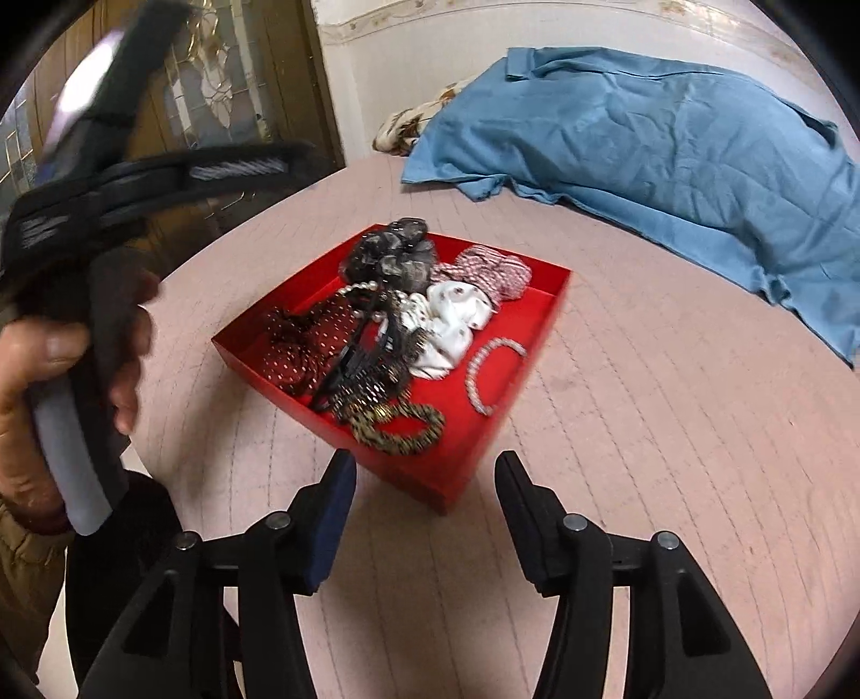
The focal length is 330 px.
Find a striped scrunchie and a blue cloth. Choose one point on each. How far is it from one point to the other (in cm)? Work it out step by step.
Striped scrunchie: pixel (495, 269), depth: about 29.1 cm
Blue cloth: pixel (645, 140), depth: about 32.5 cm
Gap across the image: about 37.9 cm
Depth gap = 32.5 - 29.1 = 3.4 cm
Distance = sqrt(gap across the image^2 + depth gap^2) = sqrt(37.9^2 + 3.4^2) = 38.1 cm
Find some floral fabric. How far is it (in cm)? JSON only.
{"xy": [409, 124], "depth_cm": 61.2}
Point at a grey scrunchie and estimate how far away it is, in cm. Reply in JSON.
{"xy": [393, 253], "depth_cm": 29.5}
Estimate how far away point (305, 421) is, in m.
0.208
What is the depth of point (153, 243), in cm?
66.5
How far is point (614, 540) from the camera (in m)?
0.067
